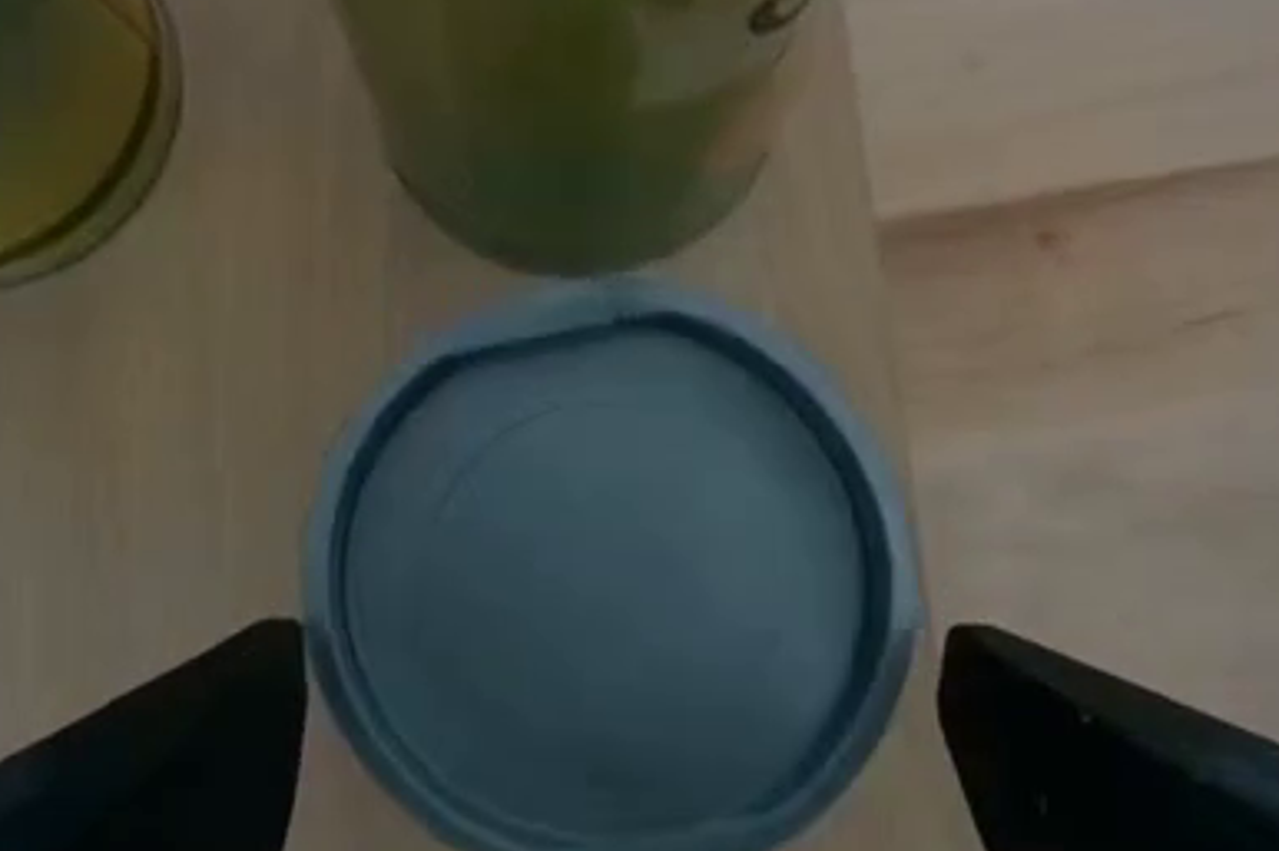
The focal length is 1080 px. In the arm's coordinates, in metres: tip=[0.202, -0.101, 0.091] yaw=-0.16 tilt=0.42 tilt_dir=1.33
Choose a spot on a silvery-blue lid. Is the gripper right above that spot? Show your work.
Silvery-blue lid: at (611, 591)
Spot straight below the gripper: (634, 676)
Error right in the image ~ -0.002 m
Error up in the image ~ 0.009 m
Image right, in the arm's axes = (cos(yaw), sin(yaw)) = (cos(-0.16), sin(-0.16)) = (0.987, -0.159)
Image up, in the arm's axes = (-sin(yaw), cos(yaw)) = (0.159, 0.987)
Move = error right * image right + error up * image up = -0.002 * (0.987, -0.159) + 0.009 * (0.159, 0.987) = (-0.001, 0.009) m
Target = tip + move = (0.202, -0.101) + (-0.001, 0.009) = (0.201, -0.092) m
Distance to move = sqrt((-0.001)**2 + 0.009**2) = 0.009 m
Lined up (within 0.02 m)? 0.009 < 0.02, so yes
